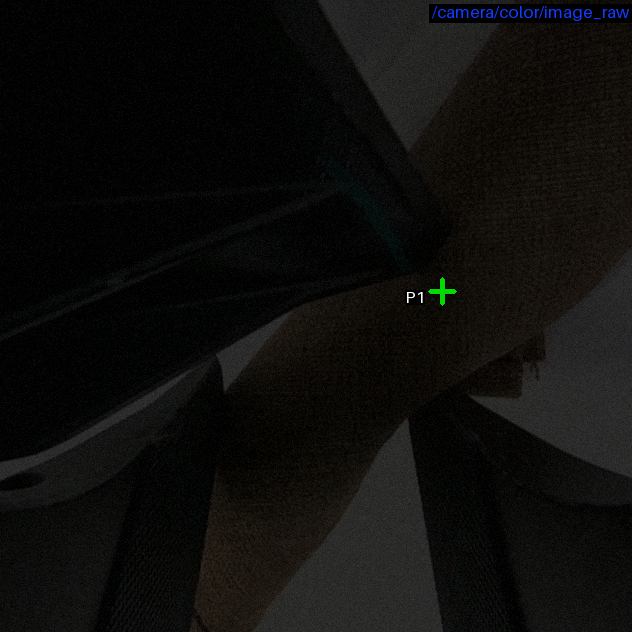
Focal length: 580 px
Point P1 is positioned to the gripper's right.
